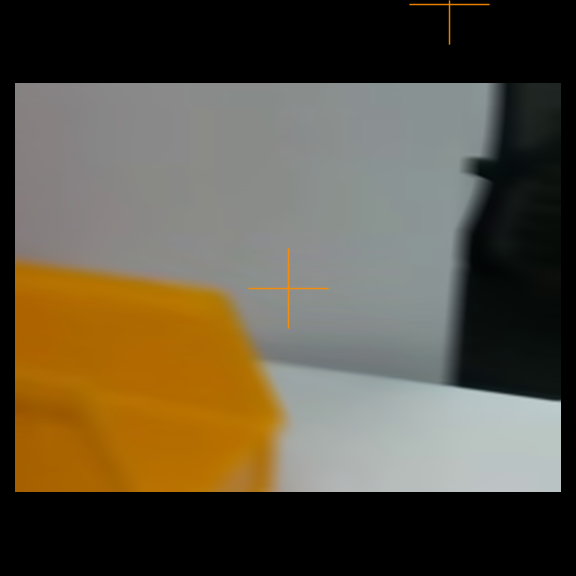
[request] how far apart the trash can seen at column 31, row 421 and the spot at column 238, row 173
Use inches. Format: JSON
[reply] {"estimate_in": 15.6}
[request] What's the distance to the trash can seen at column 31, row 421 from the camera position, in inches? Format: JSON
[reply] {"estimate_in": 19.0}
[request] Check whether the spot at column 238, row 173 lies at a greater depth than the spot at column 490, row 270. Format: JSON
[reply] {"estimate": false}
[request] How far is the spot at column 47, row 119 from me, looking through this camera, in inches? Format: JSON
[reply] {"estimate_in": 33.8}
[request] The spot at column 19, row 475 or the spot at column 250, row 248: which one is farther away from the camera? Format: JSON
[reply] {"estimate": "spot at column 250, row 248"}
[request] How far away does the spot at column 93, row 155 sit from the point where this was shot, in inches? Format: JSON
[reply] {"estimate_in": 34.0}
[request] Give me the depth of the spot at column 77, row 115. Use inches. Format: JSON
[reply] {"estimate_in": 33.7}
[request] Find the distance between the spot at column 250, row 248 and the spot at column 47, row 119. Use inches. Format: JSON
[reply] {"estimate_in": 6.6}
